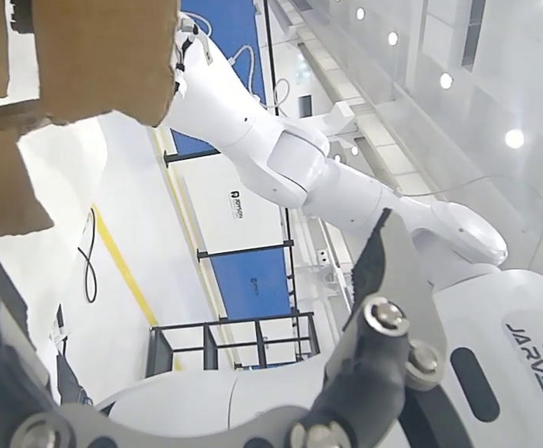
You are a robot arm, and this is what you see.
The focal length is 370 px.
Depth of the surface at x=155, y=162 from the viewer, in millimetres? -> 3078 millimetres
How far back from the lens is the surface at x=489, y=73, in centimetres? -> 457.4 centimetres
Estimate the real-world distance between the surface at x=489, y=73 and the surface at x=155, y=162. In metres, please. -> 3.931 metres
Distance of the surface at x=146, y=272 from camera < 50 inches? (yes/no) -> no
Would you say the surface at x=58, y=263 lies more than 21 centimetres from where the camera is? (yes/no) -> yes
